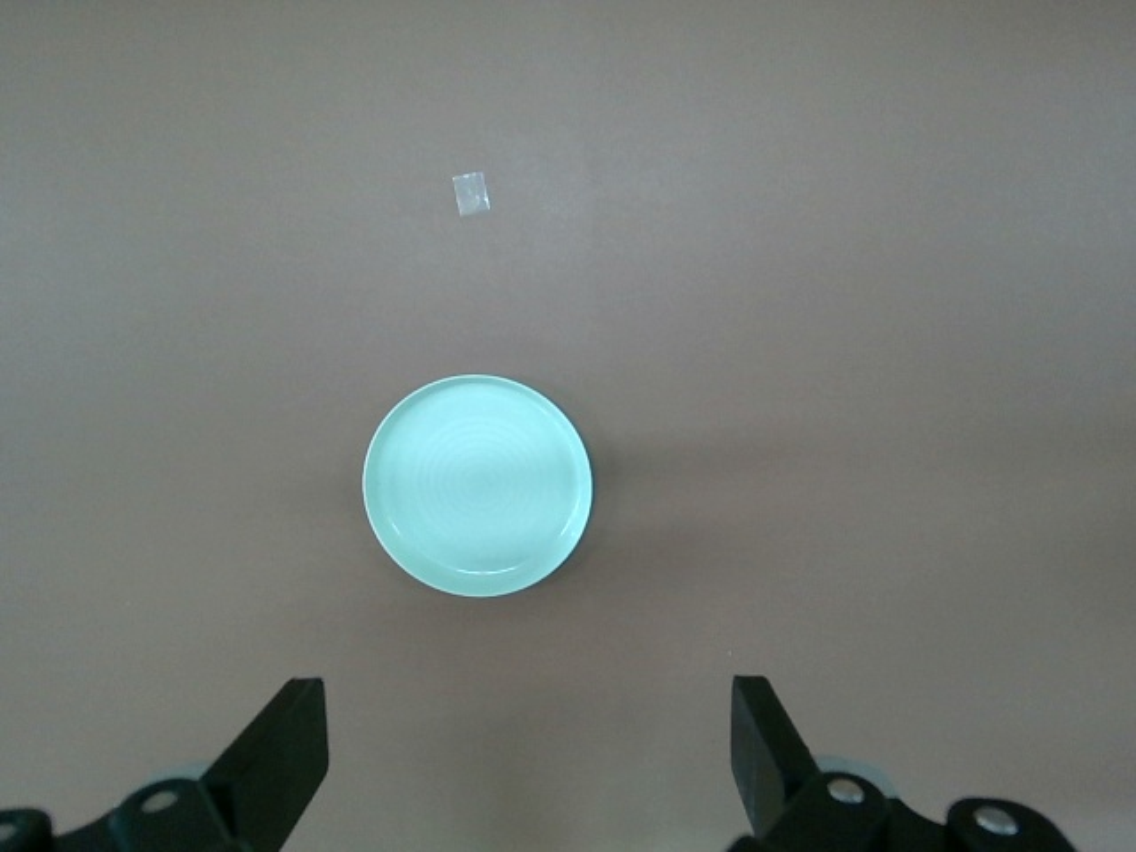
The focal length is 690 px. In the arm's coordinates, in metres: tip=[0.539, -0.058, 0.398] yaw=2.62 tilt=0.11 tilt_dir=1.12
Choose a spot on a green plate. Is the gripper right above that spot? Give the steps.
Green plate: at (474, 469)
Where the gripper would land: (556, 412)
Gap right in the picture ≈ -0.069 m
Gap up in the picture ≈ -0.047 m
Picture right, in the arm's axes = (cos(yaw), sin(yaw)) = (cos(2.62), sin(2.62)) = (-0.867, 0.498)
Picture up, in the arm's axes = (-sin(yaw), cos(yaw)) = (-0.498, -0.867)
Move = gap right · picture right + gap up · picture up = -0.069 · (-0.867, 0.498) + (-0.047) · (-0.498, -0.867) = (0.083, 0.006) m
Goal = tip + move = (0.539, -0.058) + (0.083, 0.006) = (0.622, -0.052) m
Distance to move = √(0.083² + 0.006²) = 0.083 m
Lined up (within 0.02 m)? 0.083 ≥ 0.02, so no
